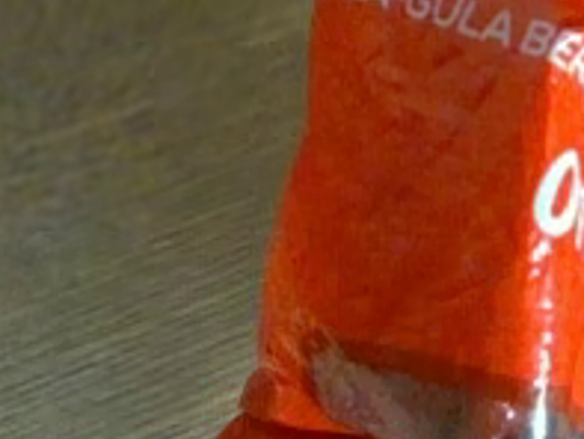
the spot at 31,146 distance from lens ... 7.2 inches.
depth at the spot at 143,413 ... 7.4 inches.
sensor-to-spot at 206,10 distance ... 7.0 inches.
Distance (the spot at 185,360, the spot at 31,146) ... 1.8 inches.
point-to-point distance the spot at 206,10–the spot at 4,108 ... 1.5 inches.
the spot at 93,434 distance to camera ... 7.4 inches.
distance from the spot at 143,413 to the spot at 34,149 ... 2.0 inches.
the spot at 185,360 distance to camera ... 7.3 inches.
